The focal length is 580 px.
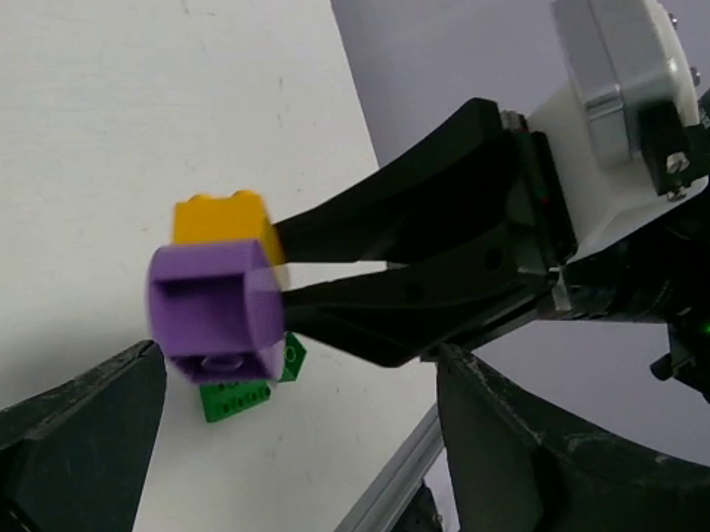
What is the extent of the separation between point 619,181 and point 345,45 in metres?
0.650

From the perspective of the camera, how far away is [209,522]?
0.388 meters

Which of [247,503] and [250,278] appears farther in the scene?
[247,503]

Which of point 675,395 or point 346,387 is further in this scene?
point 675,395

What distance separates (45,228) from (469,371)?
294 mm

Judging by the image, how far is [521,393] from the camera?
0.352ft

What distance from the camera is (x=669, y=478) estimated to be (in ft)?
0.212

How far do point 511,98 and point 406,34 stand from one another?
154mm

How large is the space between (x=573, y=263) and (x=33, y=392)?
278 mm

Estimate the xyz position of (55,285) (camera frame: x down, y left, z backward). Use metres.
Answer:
(0.011, 0.174, -0.325)

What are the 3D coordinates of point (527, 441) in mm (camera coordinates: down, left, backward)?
(25, -25, -85)

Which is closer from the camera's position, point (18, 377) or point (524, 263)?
point (524, 263)

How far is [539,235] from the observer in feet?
0.643

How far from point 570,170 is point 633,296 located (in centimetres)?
8.2

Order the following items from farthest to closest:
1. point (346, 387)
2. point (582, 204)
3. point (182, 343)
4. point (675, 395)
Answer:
point (675, 395) > point (346, 387) > point (582, 204) > point (182, 343)

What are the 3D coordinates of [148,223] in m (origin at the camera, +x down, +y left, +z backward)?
(-0.029, 0.143, -0.396)

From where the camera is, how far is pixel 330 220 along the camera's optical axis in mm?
238

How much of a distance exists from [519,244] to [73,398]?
142 millimetres

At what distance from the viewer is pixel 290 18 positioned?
24.29 inches

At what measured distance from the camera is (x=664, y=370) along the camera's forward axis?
0.279 metres

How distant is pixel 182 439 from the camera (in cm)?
38.3

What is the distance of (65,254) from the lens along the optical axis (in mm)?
335

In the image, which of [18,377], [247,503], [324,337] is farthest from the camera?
[247,503]
